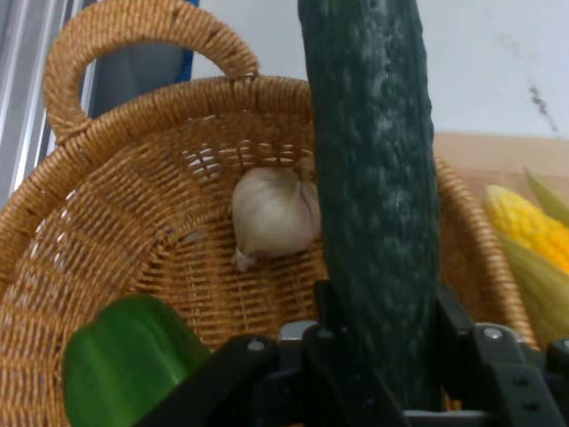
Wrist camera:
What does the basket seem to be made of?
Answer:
Woven wicker or a similar material
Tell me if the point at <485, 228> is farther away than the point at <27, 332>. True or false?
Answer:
false
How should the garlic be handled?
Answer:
Grip it gently around its widest part so the papery skin doesn't tear.
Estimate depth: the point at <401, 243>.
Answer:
around 0.14m
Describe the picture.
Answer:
A black gripper holds a long dark green cucumber over a woven basket containing a garlic bulb and a green pepper, with corn off to the right.
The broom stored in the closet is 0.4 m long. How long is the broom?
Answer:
0.4 m
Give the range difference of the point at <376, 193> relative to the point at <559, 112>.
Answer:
around -0.20m
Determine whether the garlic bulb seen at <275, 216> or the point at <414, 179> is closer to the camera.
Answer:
the point at <414, 179>
